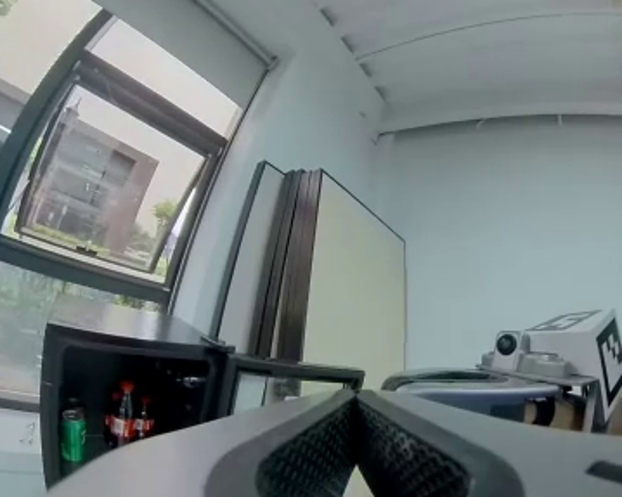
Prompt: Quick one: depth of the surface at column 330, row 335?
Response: 0.986 m

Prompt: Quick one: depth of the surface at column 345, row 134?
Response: 1.796 m

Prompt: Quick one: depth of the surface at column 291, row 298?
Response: 0.973 m

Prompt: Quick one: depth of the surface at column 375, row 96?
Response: 1.906 m

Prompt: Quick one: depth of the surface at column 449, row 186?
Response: 1.615 m

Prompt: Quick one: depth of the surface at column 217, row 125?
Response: 1.425 m

